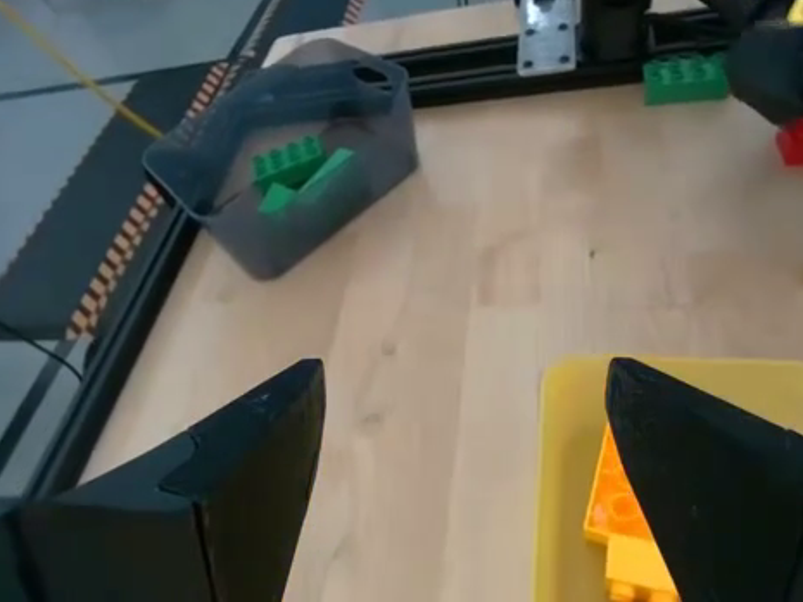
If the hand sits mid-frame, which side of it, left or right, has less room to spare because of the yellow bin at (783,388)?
right
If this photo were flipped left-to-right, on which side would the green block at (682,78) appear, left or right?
left
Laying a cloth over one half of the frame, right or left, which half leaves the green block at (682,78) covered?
right
